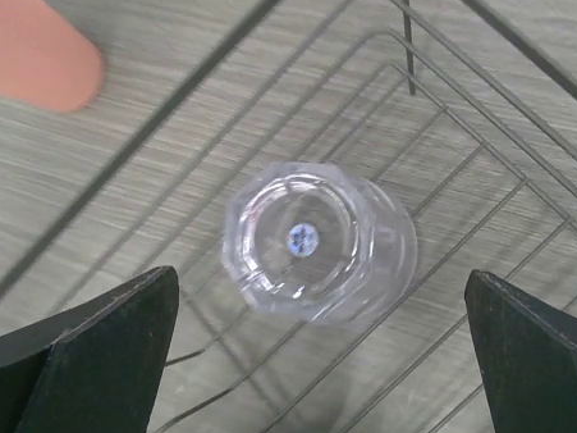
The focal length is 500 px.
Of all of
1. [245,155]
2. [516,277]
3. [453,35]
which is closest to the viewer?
[516,277]

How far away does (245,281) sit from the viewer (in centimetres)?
21.0

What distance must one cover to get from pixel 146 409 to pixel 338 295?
0.301 feet

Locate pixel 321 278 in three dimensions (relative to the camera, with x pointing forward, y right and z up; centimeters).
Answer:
(20.1, 1.4, -2.5)

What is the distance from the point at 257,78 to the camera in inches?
13.54

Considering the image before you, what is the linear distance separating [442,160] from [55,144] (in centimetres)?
28.7

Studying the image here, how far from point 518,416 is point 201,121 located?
0.294m

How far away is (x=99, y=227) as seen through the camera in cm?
37.0

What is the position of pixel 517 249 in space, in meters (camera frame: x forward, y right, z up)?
(0.273, 0.129, -0.018)

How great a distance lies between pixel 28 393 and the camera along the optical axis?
79 millimetres

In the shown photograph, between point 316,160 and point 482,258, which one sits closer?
point 482,258

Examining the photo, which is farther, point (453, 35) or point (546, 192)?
point (453, 35)

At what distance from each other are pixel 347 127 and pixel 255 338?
0.146 meters

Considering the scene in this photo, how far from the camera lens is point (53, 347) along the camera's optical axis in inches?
3.42

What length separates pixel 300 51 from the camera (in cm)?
33.2

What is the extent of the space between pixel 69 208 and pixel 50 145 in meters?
0.183

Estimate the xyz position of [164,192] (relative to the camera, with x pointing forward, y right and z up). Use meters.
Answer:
(0.350, -0.084, 0.016)

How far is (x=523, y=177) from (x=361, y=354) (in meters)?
0.138

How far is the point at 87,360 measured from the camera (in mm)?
97

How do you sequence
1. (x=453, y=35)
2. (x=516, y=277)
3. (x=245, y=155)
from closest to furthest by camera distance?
(x=516, y=277), (x=453, y=35), (x=245, y=155)

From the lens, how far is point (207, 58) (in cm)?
22.4

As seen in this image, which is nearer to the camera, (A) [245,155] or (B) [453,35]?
(B) [453,35]

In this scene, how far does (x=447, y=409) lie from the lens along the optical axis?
27.4cm
